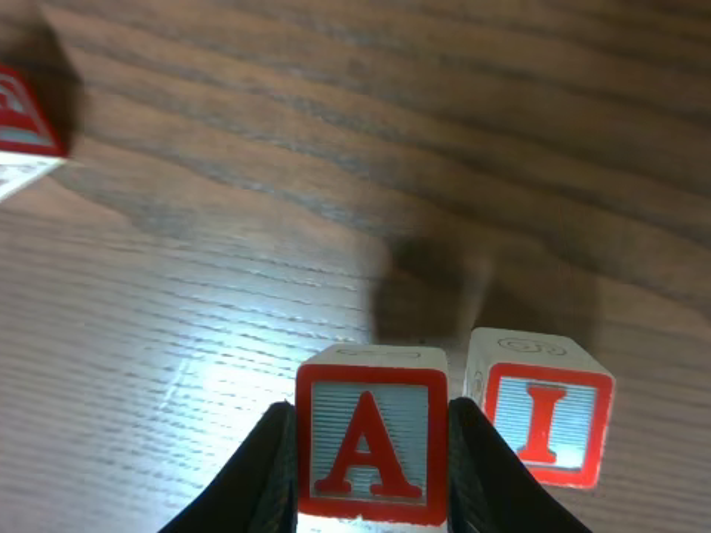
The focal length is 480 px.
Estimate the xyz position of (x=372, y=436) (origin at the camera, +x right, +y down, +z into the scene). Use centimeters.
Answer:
(0.3, 3.0, 8.4)

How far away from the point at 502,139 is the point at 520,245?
0.03 m

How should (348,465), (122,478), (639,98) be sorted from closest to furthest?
(348,465) < (639,98) < (122,478)

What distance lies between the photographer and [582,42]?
0.13 metres

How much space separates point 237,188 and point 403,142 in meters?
0.05

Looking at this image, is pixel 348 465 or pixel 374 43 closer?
pixel 348 465

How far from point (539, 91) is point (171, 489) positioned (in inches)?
6.59

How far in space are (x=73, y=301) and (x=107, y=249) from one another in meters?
0.02

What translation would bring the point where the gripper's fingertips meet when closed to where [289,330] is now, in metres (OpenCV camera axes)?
(-0.022, -0.015, 0.052)

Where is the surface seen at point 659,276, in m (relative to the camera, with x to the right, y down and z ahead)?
(0.087, 0.003, 0.134)

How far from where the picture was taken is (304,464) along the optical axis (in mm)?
86

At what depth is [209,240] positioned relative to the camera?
0.475 feet

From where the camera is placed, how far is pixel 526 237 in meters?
0.14

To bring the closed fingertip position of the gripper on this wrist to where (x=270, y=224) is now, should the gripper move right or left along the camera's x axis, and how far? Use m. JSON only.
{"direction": "left", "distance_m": 0.027}

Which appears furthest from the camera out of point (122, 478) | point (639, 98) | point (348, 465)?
point (122, 478)

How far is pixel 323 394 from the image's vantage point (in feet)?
0.28

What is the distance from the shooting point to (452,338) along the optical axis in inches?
5.60

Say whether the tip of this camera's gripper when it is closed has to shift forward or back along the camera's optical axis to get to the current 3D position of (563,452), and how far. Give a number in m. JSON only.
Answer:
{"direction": "forward", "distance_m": 0.018}

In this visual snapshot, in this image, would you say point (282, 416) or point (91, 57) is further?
point (91, 57)

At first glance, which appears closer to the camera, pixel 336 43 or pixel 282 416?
pixel 282 416

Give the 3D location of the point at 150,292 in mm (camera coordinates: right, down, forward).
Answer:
(-63, 8, 149)

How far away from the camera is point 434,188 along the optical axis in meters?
0.14

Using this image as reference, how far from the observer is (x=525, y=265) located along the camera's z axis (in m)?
0.14

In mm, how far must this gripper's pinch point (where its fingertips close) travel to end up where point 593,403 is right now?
56

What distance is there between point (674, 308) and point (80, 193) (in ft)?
0.58

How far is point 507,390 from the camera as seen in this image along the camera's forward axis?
0.368 feet
